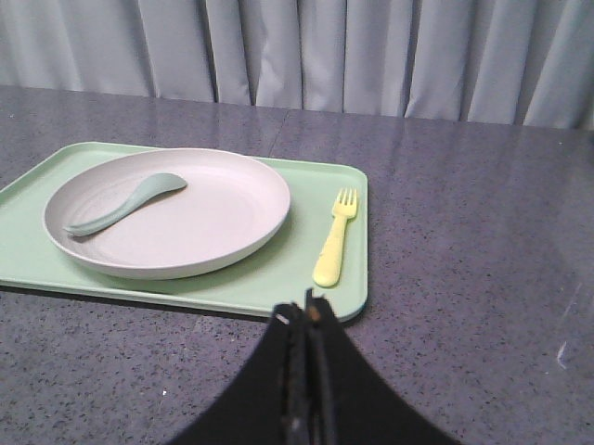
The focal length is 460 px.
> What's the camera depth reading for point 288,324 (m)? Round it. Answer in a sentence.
In this image, the depth of point 288,324 is roughly 0.10 meters.
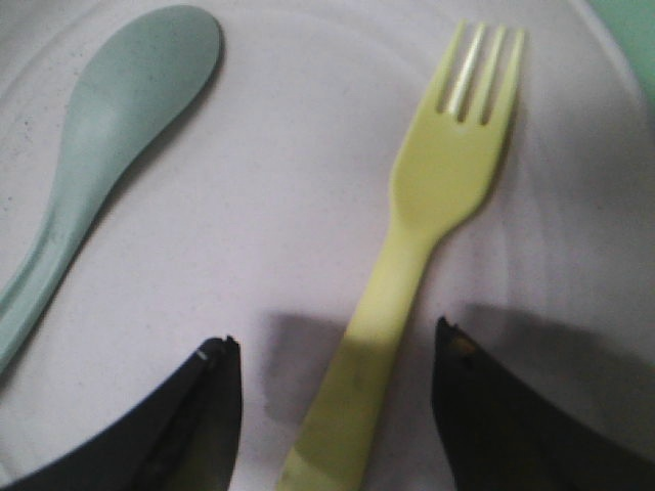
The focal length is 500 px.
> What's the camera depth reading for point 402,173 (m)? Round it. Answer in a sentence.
In this image, the depth of point 402,173 is roughly 0.13 meters.
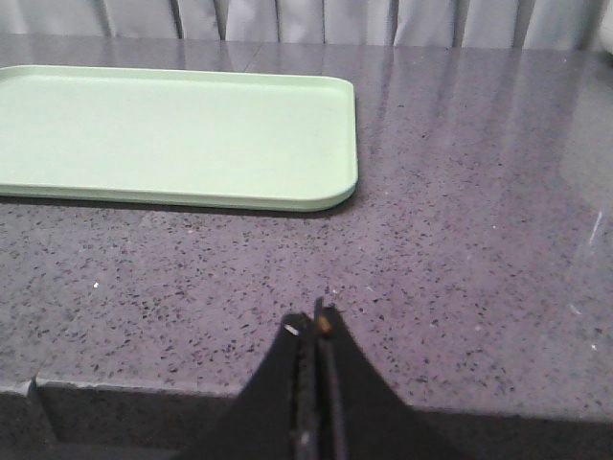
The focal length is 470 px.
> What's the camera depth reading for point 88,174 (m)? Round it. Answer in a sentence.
In this image, the depth of point 88,174 is roughly 0.32 meters.
